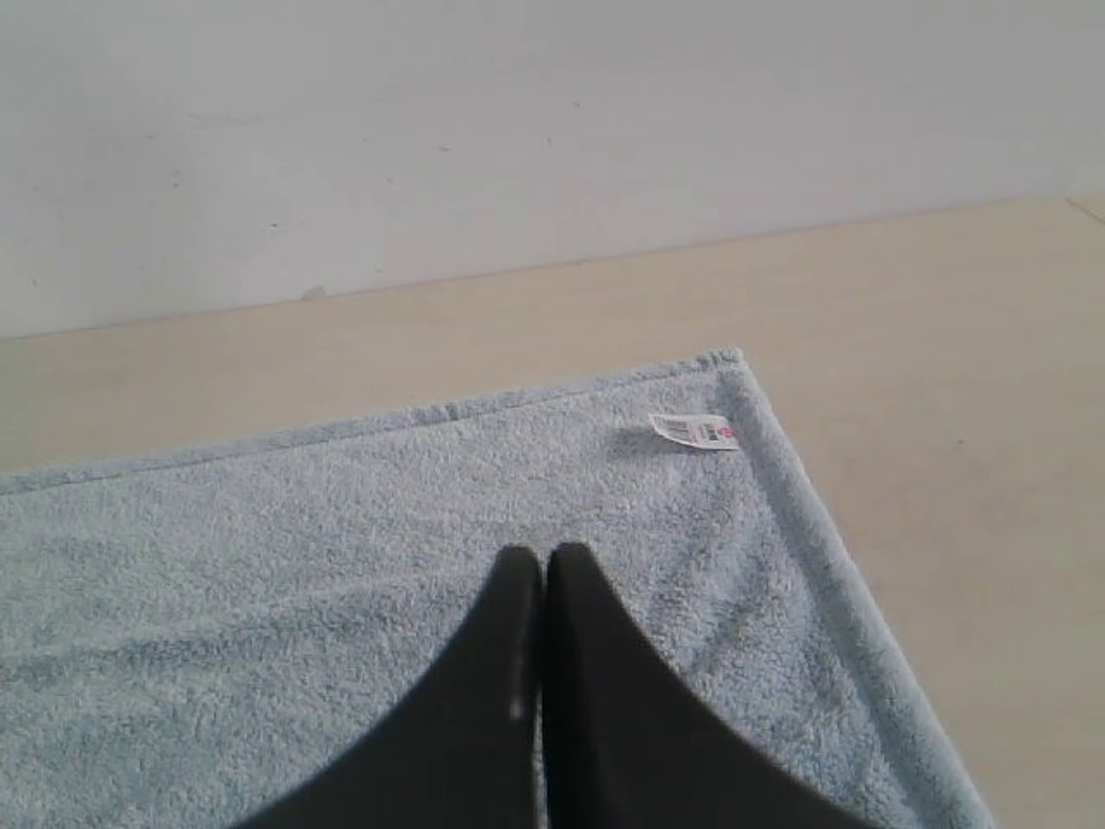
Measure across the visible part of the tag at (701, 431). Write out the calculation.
Physical size ≈ 4.3 cm
Edges: (653, 430), (732, 433)
Size in pixels = √((732 − 653)² + (433 − 430)²) = 79 px
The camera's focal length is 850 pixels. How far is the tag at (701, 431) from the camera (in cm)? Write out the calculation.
Depth = focal length × physical size / size in pixels = 850 × 4.3 / 79 = 46.3 cm
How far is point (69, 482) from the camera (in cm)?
50.9
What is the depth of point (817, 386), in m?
0.489
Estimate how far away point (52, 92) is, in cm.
62.1
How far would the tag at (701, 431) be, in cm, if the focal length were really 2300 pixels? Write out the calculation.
Depth = focal length × physical size / size in pixels = 2300 × 4.3 / 79 = 125.2 cm
